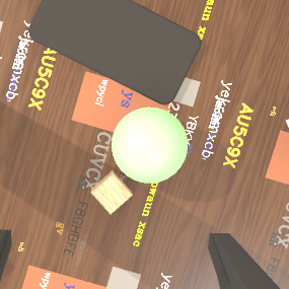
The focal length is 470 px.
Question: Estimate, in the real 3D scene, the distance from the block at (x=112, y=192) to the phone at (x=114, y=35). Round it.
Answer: 14 centimeters.

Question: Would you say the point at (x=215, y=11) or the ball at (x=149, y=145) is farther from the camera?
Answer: The point at (x=215, y=11).

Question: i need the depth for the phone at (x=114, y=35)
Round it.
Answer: 43 centimeters.

